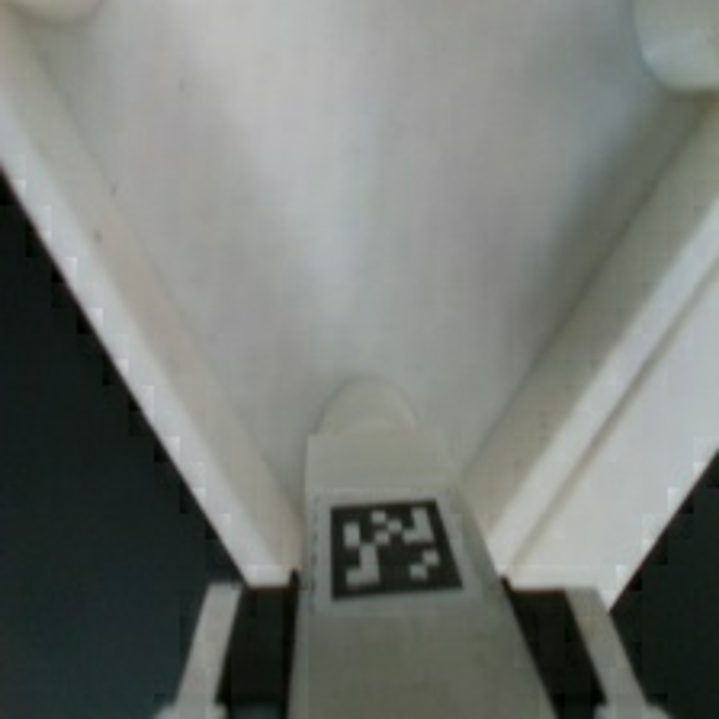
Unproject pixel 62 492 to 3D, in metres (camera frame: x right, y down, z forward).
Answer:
(-0.085, 0.022, 0.144)

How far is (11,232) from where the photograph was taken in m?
0.135

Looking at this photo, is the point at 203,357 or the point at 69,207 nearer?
the point at 69,207

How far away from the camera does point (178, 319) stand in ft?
0.448

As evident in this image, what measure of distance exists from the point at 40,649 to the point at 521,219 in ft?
0.509

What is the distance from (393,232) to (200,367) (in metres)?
0.056

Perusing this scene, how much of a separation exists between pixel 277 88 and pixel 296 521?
0.219 feet

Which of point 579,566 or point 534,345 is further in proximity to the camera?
point 534,345

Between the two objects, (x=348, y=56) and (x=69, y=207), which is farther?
(x=348, y=56)

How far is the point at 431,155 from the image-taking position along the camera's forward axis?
13.6 cm

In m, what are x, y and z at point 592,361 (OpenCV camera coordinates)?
(0.056, 0.001, 0.125)

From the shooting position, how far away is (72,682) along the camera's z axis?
15.0cm

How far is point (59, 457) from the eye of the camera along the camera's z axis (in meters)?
0.142

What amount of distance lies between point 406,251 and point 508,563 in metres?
0.053

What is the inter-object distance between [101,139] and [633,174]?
14.2 centimetres

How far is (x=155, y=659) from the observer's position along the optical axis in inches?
5.94

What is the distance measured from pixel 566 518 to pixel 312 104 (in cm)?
8.7

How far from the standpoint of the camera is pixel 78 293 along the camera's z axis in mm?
113

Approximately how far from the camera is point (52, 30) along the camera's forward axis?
0.128 m

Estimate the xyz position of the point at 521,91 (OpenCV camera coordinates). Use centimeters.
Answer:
(4.2, -3.9, 13.6)

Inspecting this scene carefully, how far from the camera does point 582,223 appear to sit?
141 millimetres
